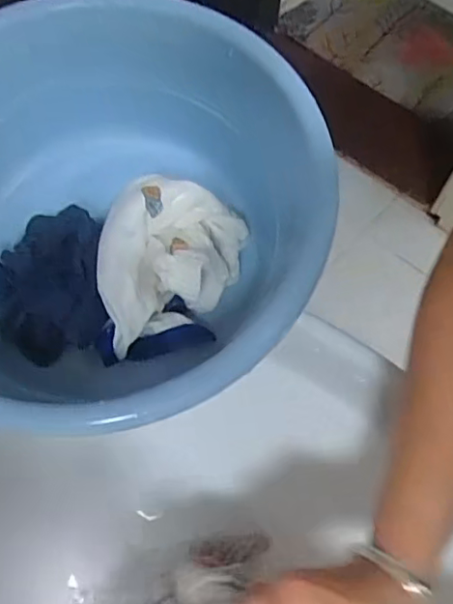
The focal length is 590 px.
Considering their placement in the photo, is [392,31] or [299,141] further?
[392,31]

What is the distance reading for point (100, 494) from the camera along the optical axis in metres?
0.524

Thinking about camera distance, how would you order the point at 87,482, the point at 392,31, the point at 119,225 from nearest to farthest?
the point at 119,225, the point at 87,482, the point at 392,31

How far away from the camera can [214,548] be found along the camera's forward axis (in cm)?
52.8

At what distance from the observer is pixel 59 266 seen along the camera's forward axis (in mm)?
477

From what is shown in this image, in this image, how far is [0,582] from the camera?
0.482m

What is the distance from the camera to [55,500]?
1.670ft

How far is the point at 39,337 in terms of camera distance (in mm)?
480

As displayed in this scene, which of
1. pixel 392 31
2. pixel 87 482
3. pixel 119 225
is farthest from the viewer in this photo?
pixel 392 31

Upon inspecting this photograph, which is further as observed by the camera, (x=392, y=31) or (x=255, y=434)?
(x=392, y=31)

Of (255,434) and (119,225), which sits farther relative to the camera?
(255,434)

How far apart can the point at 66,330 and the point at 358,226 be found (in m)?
1.213

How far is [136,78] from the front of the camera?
50.7 centimetres

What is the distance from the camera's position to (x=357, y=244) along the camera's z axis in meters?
1.578

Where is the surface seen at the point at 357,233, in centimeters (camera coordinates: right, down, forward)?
(34.0, -17.7, 157.2)

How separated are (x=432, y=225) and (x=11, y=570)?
1331 millimetres

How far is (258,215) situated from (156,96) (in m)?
0.154

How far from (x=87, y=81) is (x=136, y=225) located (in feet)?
0.451

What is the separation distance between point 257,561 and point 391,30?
6.192 feet

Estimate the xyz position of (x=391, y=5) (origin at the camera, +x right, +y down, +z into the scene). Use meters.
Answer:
(0.529, -0.950, 1.983)

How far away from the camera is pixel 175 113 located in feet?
1.729

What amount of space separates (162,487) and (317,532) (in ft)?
0.476

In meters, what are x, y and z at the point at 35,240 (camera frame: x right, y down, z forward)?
(-0.155, -0.050, 0.479)
